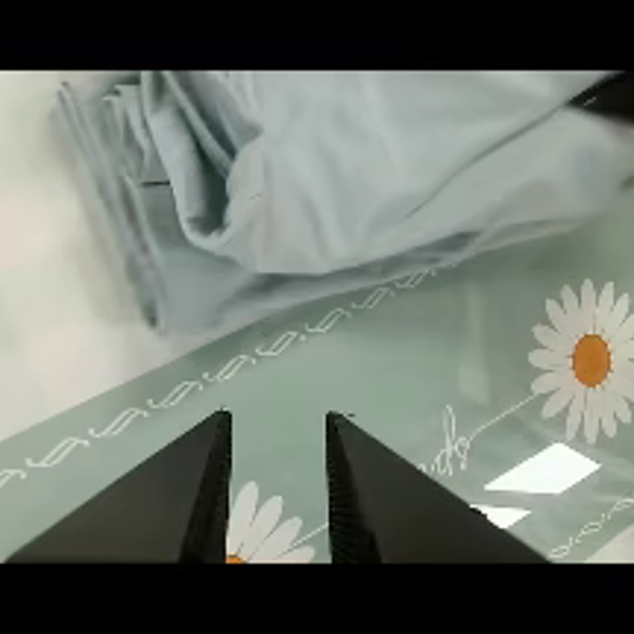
The camera is separated from point (306,104) by 0.403 m.
The camera is separated from point (585,280) by 0.518 m.
The camera is separated from point (221,350) by 0.396 m.
The camera is separated from point (409,256) by 0.453 m.
